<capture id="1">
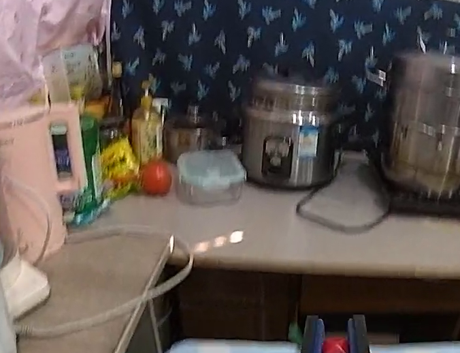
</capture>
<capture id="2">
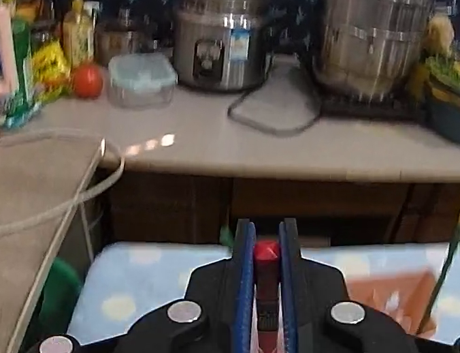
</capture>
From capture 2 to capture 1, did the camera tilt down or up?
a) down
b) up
b
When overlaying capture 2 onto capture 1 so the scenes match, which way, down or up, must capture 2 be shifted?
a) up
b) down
b
